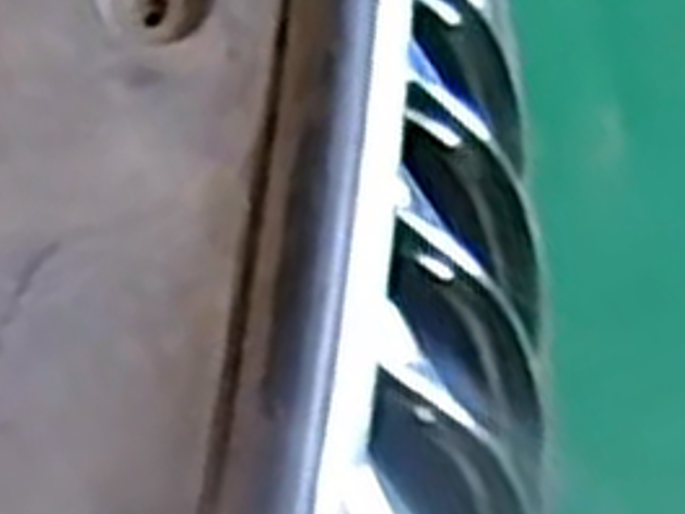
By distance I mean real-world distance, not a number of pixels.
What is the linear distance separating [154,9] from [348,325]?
107mm

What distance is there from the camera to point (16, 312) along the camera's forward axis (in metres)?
0.501

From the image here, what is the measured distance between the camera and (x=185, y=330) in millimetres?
509

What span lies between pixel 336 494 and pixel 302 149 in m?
0.092

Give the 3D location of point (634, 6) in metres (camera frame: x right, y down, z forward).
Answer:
(0.215, -0.186, 1.477)

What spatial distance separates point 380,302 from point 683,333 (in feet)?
2.946

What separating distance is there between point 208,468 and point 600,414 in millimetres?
894

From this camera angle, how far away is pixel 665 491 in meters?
1.354

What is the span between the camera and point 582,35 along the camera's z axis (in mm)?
1463

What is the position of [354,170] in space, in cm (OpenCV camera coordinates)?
(0.3, -2.3, 52.4)

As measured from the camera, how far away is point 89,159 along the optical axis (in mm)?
519

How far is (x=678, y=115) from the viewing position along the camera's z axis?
1.471 meters

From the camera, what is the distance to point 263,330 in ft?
1.665

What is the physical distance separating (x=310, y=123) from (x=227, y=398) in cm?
8.1

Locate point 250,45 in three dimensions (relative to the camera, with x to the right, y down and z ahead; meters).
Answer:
(-0.025, -0.059, 0.543)

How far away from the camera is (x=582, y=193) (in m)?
1.430

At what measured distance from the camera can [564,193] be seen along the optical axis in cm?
142.3

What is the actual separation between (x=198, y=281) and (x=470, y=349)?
0.115 m
